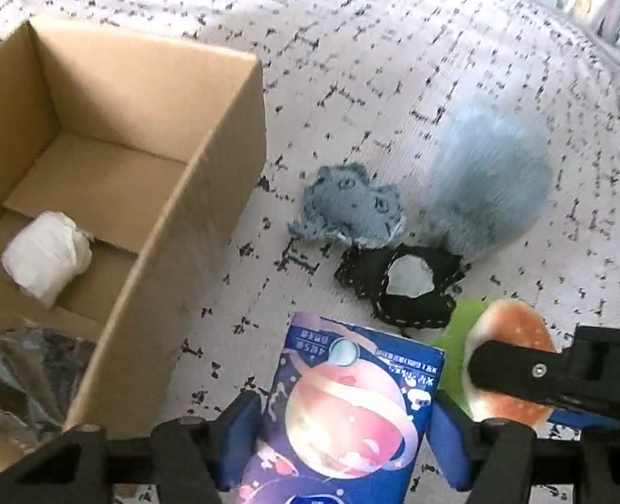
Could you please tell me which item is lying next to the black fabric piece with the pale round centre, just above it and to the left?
The blue-grey fabric piece with a stitched face
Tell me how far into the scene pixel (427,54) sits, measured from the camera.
386 mm
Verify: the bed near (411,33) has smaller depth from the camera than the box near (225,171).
No
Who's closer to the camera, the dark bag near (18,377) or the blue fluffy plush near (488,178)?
The dark bag
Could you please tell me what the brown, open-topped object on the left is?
A cardboard box
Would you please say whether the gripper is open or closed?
Closed around a blue and pink pack
